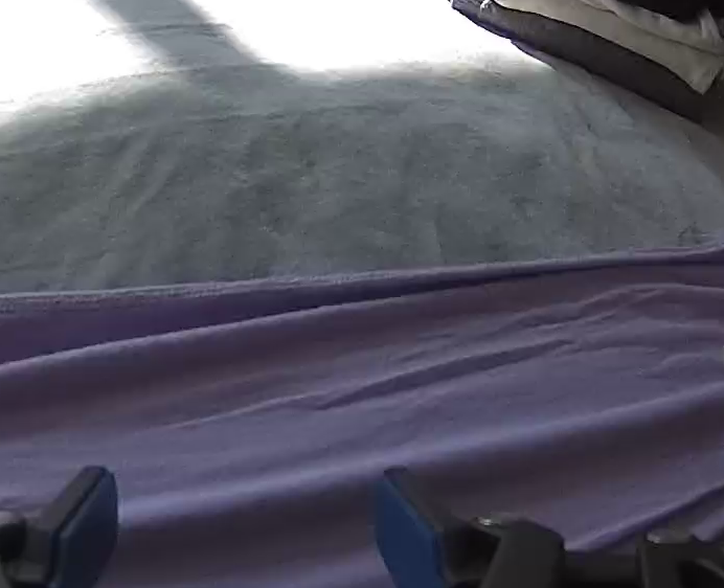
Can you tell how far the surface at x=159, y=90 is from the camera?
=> 34.7 centimeters.
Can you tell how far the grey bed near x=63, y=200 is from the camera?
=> 27.9 centimeters.
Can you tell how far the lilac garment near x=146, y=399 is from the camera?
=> 21.2 centimeters.
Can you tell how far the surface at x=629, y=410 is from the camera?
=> 24.3 centimeters.
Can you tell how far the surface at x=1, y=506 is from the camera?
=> 17.2 centimeters.
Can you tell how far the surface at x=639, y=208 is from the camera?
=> 35.1 centimeters.
